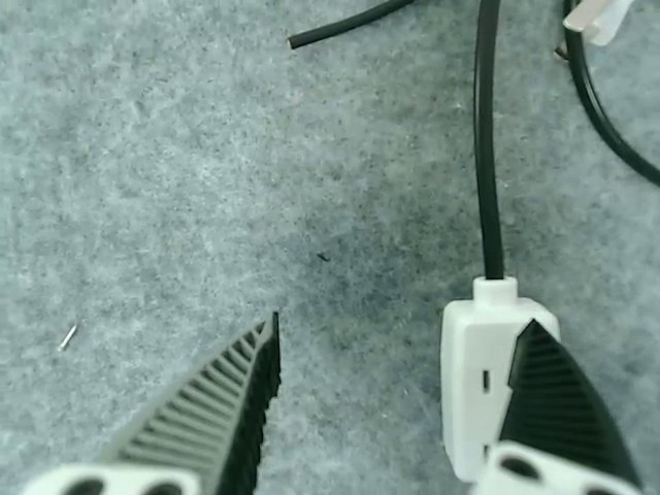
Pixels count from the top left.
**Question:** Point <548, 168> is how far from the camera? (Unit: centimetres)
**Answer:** 14.9 centimetres

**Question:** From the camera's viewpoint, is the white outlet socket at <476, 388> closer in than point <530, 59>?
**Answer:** yes

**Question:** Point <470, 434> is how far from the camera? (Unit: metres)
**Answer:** 0.127 metres

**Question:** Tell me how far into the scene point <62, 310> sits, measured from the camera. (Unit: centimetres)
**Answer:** 15.3 centimetres

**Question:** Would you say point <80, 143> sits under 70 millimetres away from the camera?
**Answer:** no

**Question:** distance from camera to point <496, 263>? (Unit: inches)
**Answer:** 5.2 inches

